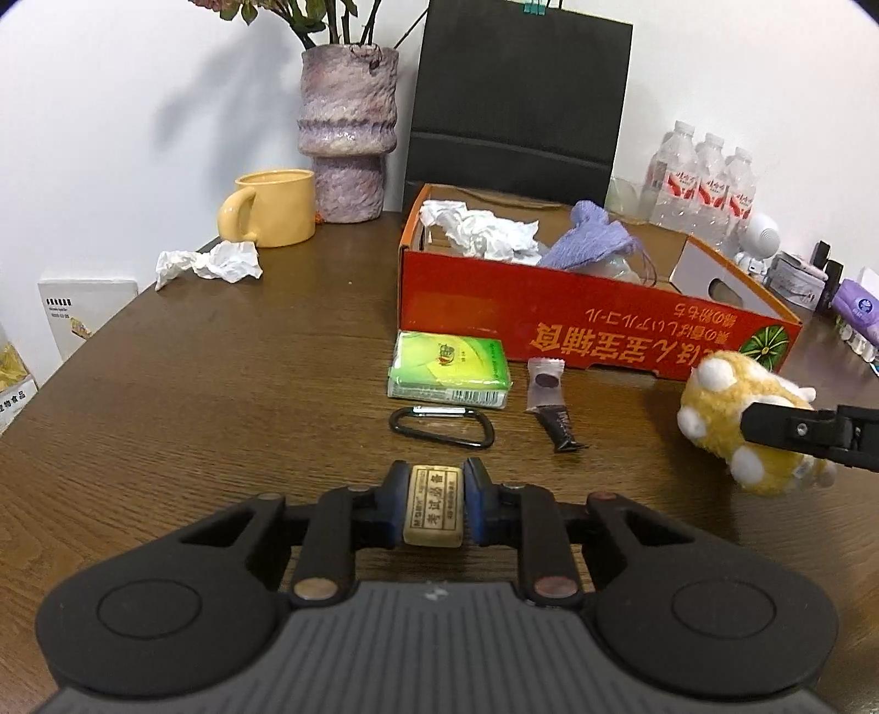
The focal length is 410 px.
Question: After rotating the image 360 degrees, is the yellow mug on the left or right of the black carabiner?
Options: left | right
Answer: left

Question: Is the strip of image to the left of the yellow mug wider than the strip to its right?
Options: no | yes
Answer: no

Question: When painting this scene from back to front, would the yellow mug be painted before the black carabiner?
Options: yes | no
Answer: yes

